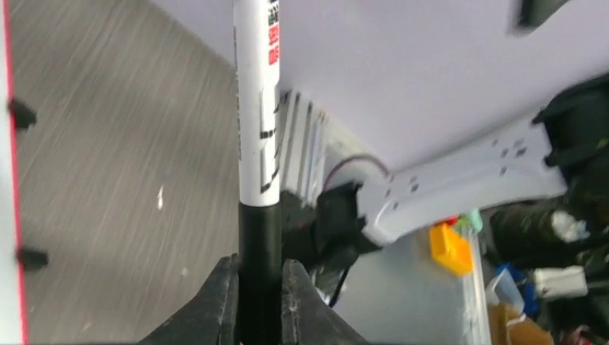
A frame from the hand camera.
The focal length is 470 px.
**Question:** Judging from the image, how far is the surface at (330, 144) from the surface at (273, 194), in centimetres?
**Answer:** 73.3 centimetres

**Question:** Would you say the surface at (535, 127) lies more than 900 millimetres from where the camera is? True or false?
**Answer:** False

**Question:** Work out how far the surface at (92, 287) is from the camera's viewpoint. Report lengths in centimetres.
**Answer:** 42.7 centimetres

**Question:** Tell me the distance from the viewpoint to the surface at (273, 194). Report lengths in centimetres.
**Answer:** 11.5 centimetres

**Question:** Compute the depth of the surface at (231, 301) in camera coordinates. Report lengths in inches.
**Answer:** 4.0 inches

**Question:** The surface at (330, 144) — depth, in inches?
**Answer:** 33.3 inches

